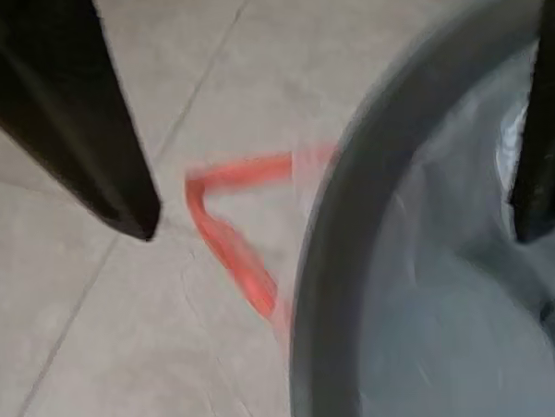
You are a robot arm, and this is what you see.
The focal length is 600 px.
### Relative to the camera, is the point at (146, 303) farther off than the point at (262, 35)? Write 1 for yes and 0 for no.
0

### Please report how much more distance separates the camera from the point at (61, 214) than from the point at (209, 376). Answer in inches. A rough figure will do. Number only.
4

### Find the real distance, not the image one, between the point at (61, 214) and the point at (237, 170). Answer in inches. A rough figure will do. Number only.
6

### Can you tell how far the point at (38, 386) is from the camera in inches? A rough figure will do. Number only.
17

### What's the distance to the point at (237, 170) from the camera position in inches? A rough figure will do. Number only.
19

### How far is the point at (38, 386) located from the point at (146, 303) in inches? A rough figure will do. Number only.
3

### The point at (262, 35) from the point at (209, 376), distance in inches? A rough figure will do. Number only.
12

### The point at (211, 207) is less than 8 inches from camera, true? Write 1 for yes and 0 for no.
0

